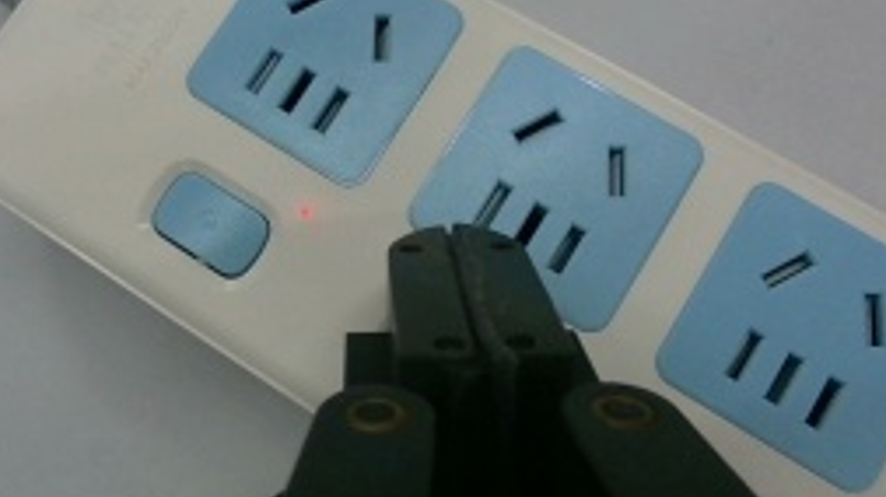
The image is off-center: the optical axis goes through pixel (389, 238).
Estimate the offset from the camera to the power strip in centimeters, expressed along x right, y down, z forward.
Answer: (-4.1, -2.8, 12.4)
Tell me the coordinates of the blue switch in the camera's frame of reference, where the axes are x right, y down, z forward, in centimeters.
Answer: (-2.8, -0.3, 11.8)
